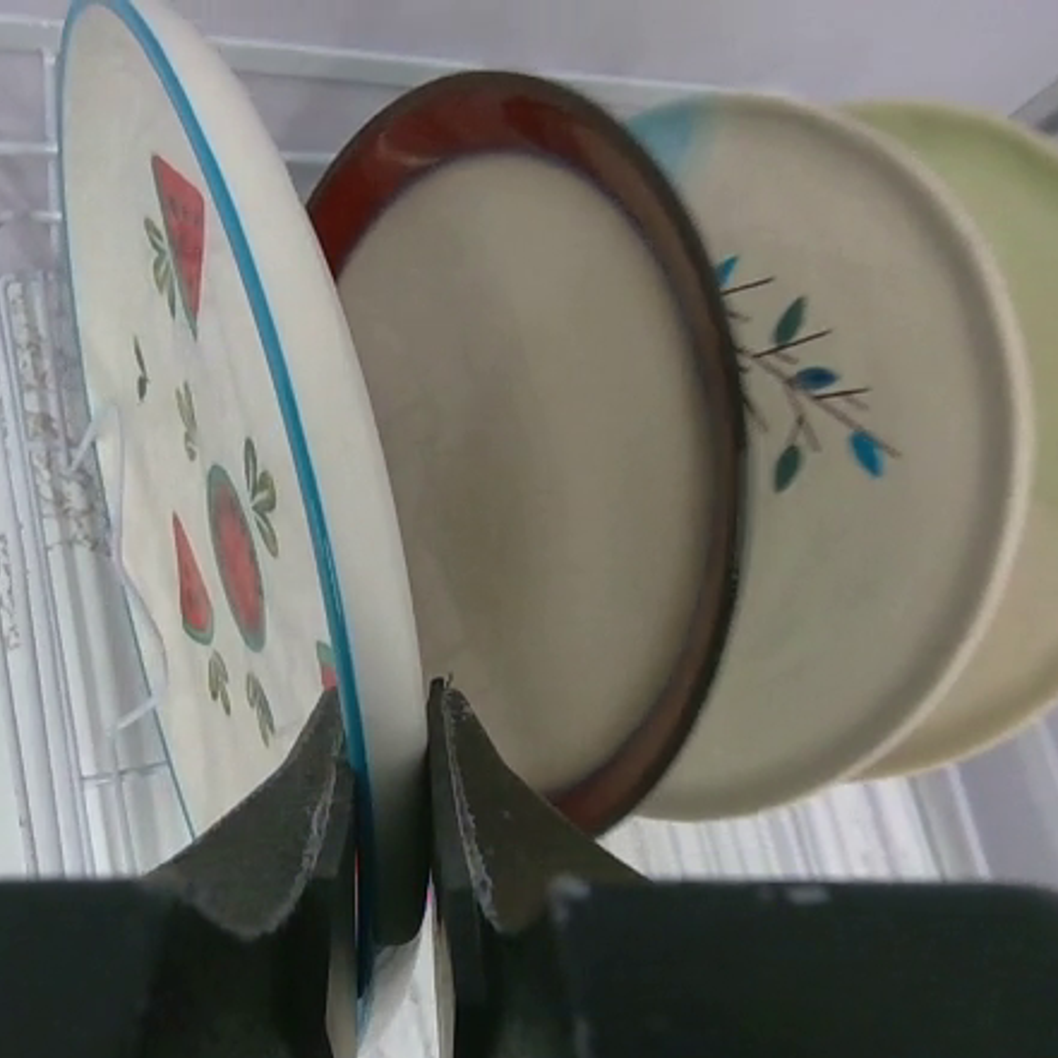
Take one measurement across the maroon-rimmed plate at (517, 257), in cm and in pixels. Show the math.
True size ≈ 17.0 cm
Opposite edges: (469, 72), (649, 791)
Size in pixels = √((649 − 469)² + (791 − 72)²) = 741 px
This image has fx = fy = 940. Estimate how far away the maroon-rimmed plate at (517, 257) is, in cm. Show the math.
Distance from the camera = focal length × true size / size in pixels = 940 × 17.0 / 741 = 21.6 cm
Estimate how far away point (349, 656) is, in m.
0.110
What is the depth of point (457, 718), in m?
0.125
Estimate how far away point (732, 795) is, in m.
0.258
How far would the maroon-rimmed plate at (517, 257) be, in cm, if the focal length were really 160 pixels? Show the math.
Distance from the camera = focal length × true size / size in pixels = 160 × 17.0 / 741 = 3.7 cm
